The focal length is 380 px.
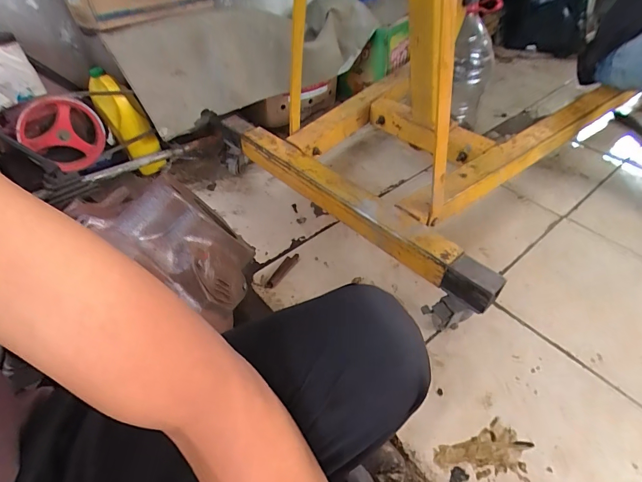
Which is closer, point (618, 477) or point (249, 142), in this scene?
point (618, 477)

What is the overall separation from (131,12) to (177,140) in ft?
1.19

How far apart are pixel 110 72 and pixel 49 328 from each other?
45.26 inches

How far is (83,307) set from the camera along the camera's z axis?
0.19m

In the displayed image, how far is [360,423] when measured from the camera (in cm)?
27.9

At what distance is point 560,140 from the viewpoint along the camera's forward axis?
3.782 feet

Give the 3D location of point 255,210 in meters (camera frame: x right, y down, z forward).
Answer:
(-0.196, -0.093, 1.133)

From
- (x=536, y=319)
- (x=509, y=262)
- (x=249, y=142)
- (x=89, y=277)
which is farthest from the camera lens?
(x=249, y=142)

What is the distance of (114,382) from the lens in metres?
0.20

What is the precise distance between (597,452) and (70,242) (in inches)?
33.57

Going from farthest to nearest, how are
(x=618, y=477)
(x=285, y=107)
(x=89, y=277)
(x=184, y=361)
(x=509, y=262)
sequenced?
(x=285, y=107) → (x=509, y=262) → (x=618, y=477) → (x=184, y=361) → (x=89, y=277)

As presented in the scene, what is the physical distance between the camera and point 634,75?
1.14 meters

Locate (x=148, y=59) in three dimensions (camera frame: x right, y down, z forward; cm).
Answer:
(-50.1, -52.5, 109.7)

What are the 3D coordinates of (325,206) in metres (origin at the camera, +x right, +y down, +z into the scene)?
(0.011, -0.087, 0.957)

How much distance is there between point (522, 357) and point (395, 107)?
2.837 ft

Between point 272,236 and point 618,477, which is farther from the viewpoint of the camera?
point 272,236

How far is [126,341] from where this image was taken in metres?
0.20

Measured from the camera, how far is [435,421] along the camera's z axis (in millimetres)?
698

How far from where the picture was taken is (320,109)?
61.29 inches

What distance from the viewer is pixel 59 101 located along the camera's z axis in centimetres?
93.3

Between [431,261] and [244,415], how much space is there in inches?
23.71

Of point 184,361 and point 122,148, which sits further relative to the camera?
point 122,148

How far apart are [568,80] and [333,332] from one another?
1.94 m
